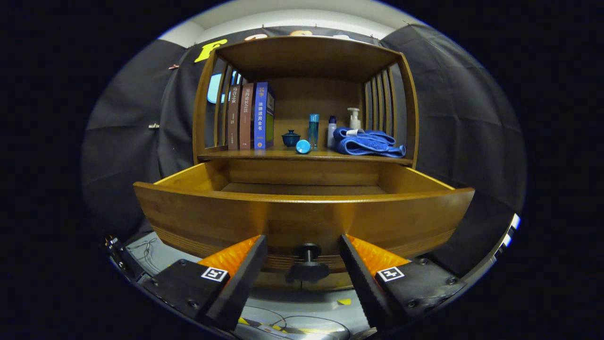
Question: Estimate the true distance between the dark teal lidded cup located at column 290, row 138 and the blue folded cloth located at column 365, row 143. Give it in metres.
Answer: approx. 0.278 metres

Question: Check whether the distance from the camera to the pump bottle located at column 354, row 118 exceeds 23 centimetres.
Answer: yes

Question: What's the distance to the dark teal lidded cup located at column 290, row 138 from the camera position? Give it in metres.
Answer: approx. 0.534 metres

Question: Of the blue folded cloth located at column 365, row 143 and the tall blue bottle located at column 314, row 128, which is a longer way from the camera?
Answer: the tall blue bottle

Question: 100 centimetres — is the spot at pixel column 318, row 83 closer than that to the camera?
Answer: yes

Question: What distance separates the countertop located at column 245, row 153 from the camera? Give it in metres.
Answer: approx. 0.337 metres

